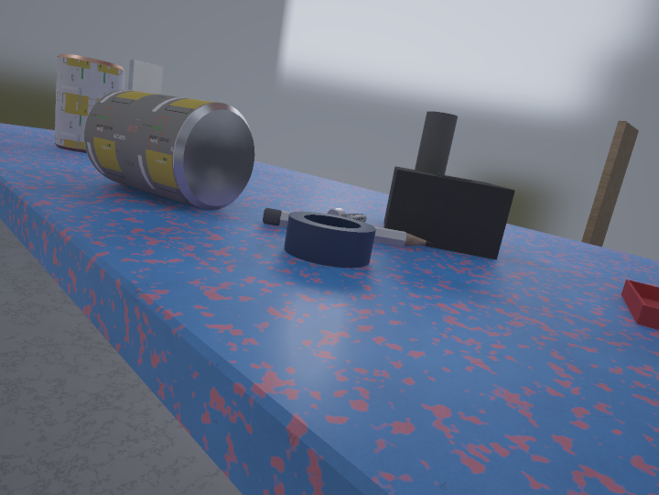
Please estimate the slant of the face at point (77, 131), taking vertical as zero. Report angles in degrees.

Roughly 0 degrees

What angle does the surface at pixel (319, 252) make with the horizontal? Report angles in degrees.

Roughly 90 degrees

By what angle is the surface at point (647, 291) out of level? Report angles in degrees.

Roughly 90 degrees

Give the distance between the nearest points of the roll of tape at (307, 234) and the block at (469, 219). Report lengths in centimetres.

Roughly 6.4 cm

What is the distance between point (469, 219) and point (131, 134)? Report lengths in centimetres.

Roughly 24.1 cm

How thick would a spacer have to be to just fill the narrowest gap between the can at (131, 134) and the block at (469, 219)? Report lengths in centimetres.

Roughly 10.6 cm

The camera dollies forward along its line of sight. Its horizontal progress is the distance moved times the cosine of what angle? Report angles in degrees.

Roughly 13 degrees

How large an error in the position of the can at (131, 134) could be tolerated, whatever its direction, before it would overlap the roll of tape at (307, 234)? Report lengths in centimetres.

Roughly 8.2 cm

